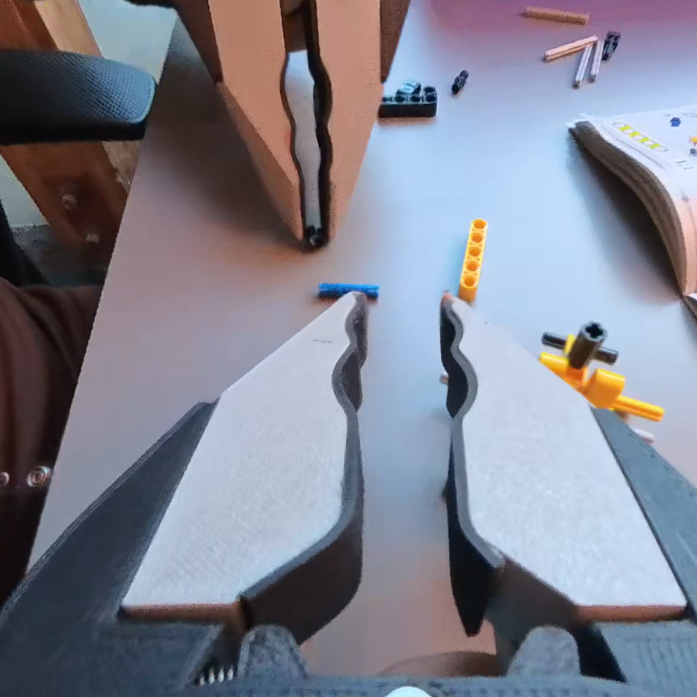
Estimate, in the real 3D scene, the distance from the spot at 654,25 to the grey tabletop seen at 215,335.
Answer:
I get 33.6 centimetres.
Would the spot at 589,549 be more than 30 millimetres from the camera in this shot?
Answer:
Yep.
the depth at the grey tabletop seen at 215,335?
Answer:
Depth: 21.3 centimetres.
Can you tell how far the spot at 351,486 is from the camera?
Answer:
I'd say 7.9 centimetres.
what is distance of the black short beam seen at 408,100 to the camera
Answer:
The depth is 27.7 centimetres.
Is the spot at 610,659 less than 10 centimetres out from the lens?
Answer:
Yep.
